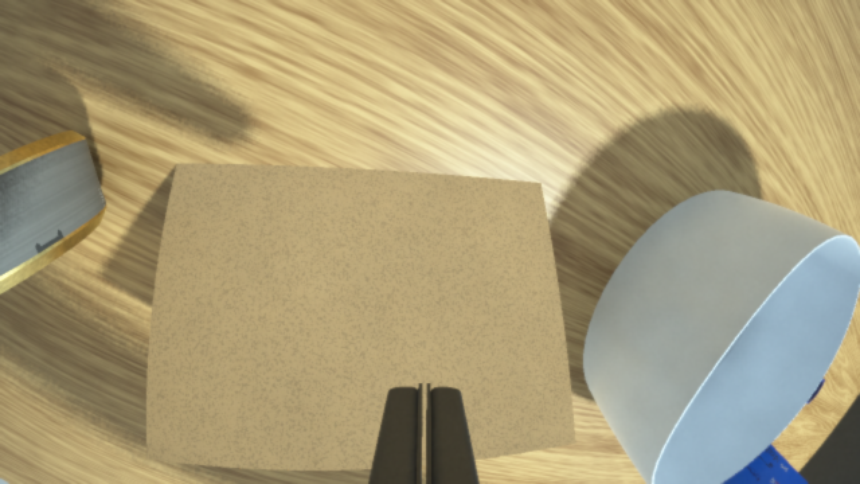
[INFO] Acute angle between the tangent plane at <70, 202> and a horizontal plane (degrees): 82
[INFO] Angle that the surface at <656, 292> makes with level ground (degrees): 86
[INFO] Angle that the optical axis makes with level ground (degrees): 64
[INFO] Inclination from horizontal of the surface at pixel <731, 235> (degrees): 87
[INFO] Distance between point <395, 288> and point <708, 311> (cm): 12.7
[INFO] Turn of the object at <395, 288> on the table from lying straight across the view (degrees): 7
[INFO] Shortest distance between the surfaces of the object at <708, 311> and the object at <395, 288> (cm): 4.5
